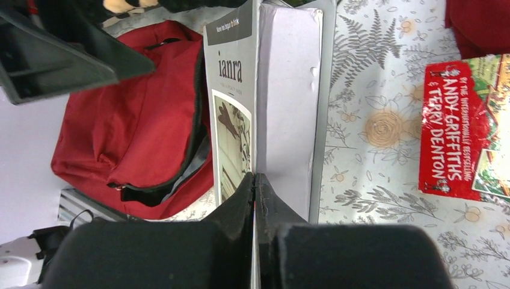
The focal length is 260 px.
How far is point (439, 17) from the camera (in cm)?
28.3
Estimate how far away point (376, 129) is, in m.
0.309
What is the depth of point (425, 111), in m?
0.257
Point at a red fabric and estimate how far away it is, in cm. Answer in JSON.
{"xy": [122, 144], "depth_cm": 43.8}
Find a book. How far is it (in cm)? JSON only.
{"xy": [464, 173], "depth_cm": 23.9}
